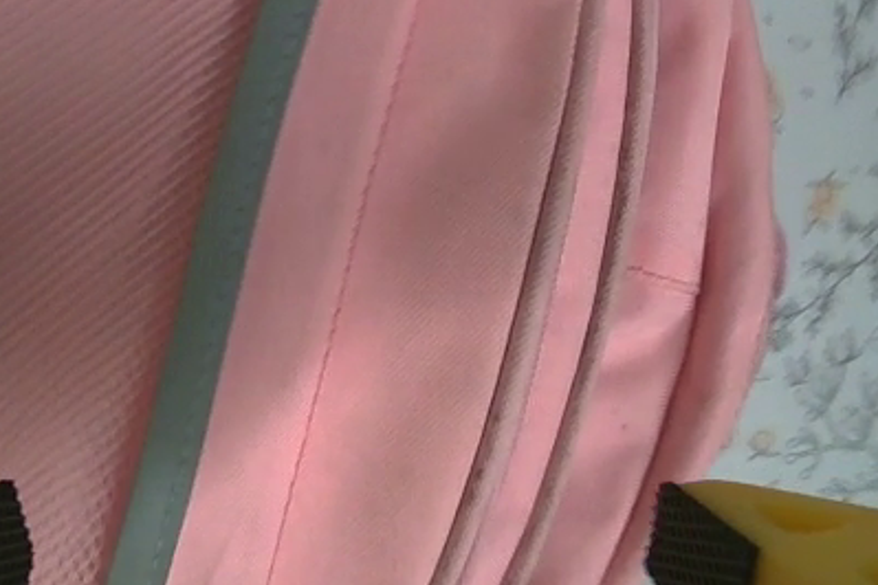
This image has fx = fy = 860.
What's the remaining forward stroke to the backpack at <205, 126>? ~2.6 in
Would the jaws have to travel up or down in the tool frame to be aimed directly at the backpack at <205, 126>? up
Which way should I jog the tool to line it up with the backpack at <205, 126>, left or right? left
